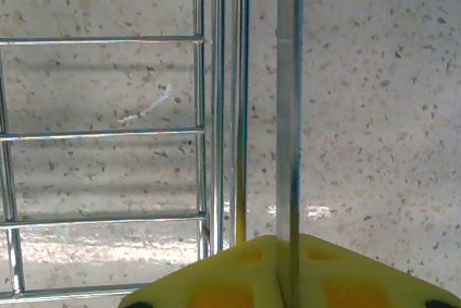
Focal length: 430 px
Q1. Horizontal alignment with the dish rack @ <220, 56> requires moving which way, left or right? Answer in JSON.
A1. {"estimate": "left"}

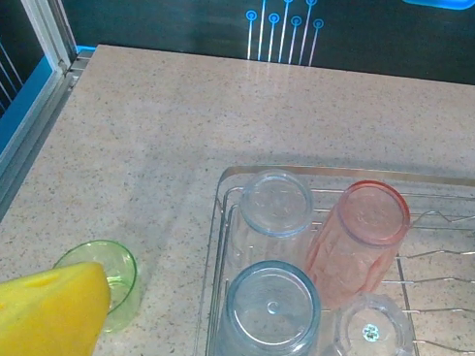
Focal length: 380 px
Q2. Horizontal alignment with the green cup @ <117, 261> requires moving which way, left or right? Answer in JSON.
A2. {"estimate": "left"}

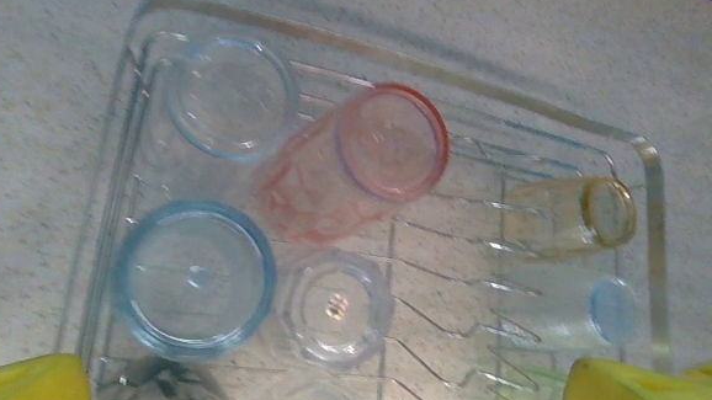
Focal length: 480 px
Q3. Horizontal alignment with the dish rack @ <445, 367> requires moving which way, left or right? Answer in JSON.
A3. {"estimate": "right"}

